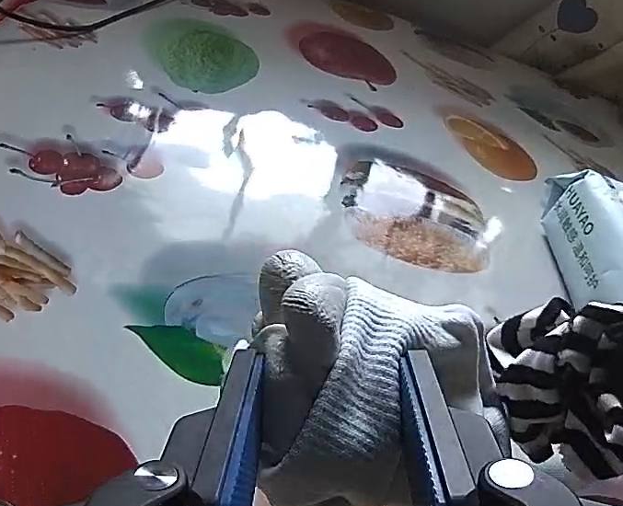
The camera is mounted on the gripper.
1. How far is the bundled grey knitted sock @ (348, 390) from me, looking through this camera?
11.0 centimeters
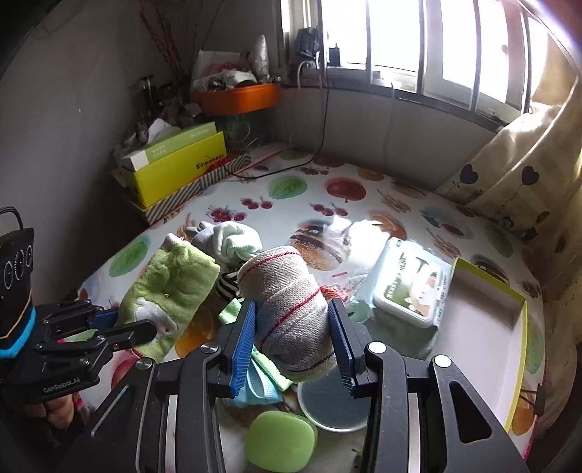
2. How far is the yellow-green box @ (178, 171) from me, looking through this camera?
48.0 centimeters
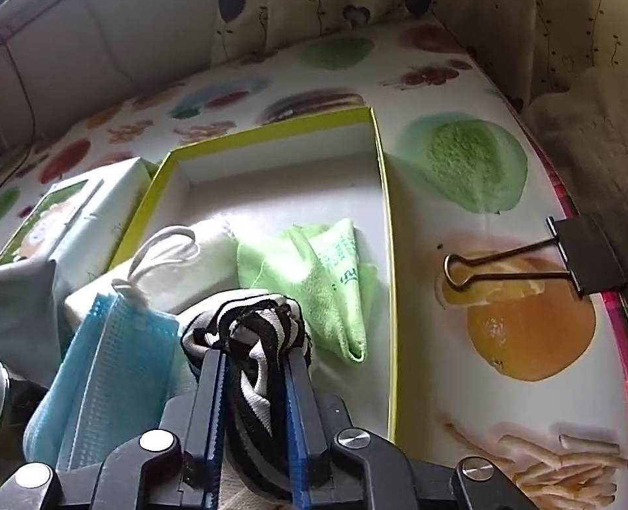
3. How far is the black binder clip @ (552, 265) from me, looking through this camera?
17.7 centimeters
